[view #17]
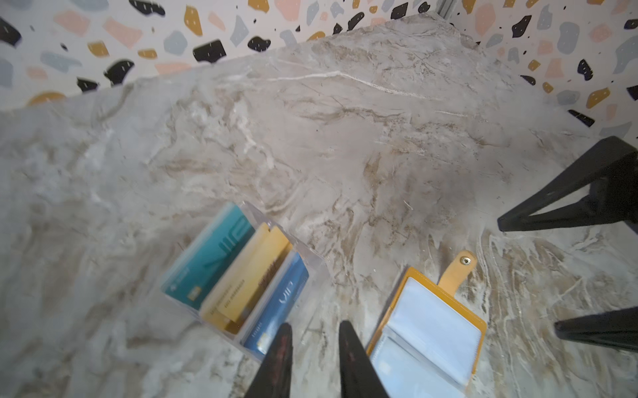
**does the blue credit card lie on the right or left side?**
Left

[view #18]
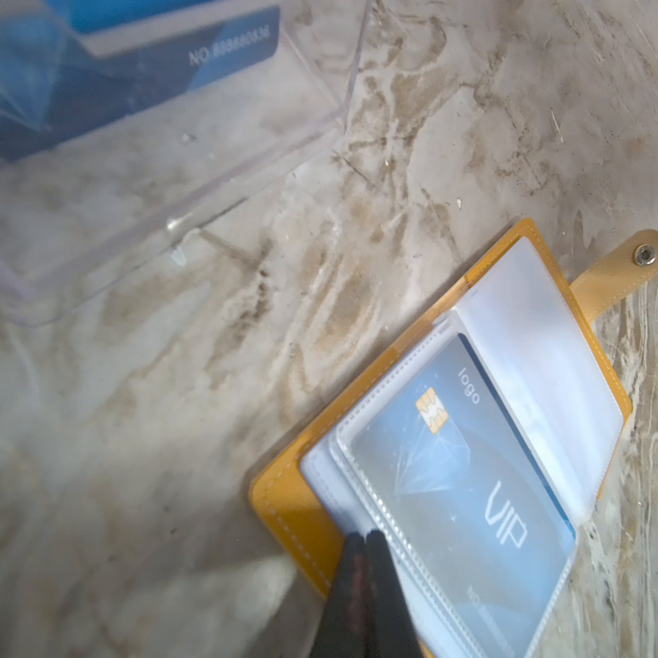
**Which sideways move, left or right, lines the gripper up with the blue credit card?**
Right

